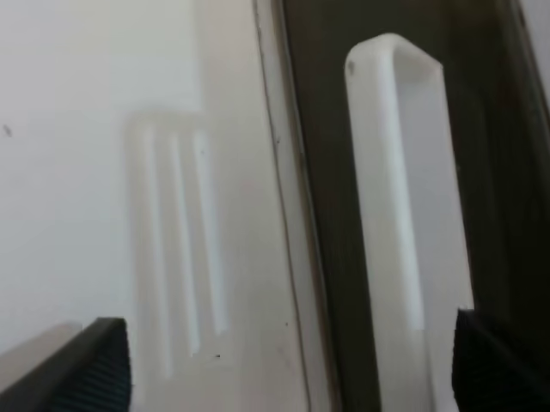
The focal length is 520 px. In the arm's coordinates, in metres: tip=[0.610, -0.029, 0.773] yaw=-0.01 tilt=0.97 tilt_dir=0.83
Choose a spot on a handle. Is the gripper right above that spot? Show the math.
Handle: at (404, 190)
Going straight down, the gripper lands at: (190, 339)
Gap right in the image ≈ 0.013 m
Gap up in the image ≈ 0.033 m
Image right, in the arm's axes = (cos(yaw), sin(yaw)) = (cos(-0.01), sin(-0.01)) = (1.000, -0.010)
Image up, in the arm's axes = (-sin(yaw), cos(yaw)) = (0.010, 1.000)
Move = gap right · image right + gap up · image up = 0.013 · (1.000, -0.010) + 0.033 · (0.010, 1.000) = (0.013, 0.033) m
Goal = tip + move = (0.610, -0.029) + (0.013, 0.033) = (0.623, 0.004) m
Distance to move = √(0.013² + 0.033²) = 0.035 m
Lined up (within 0.02 m)? 0.035 ≥ 0.02, so no
